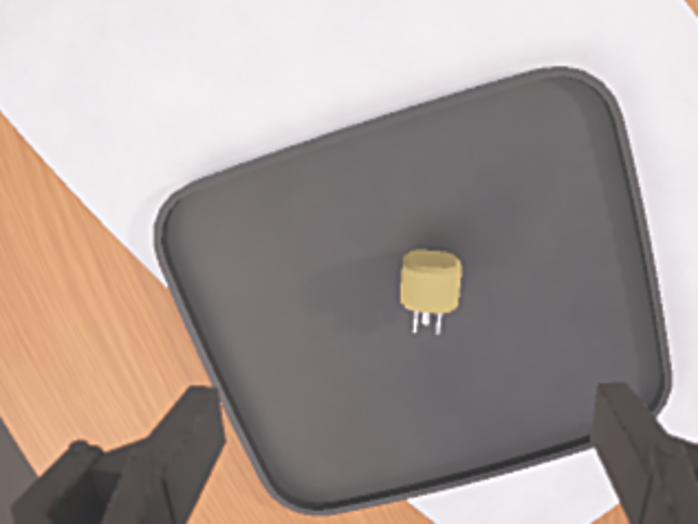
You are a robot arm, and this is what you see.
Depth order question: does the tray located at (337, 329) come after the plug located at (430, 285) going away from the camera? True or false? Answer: true
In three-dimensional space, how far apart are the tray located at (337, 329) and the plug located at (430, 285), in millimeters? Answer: Straight line: 76 millimeters.
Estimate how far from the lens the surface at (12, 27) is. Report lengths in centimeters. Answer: Maybe 33.5 centimeters.
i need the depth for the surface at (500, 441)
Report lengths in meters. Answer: It's 0.383 meters away.
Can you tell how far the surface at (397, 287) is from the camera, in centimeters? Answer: Roughly 35.7 centimeters from the viewpoint.
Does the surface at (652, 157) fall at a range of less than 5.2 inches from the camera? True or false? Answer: false
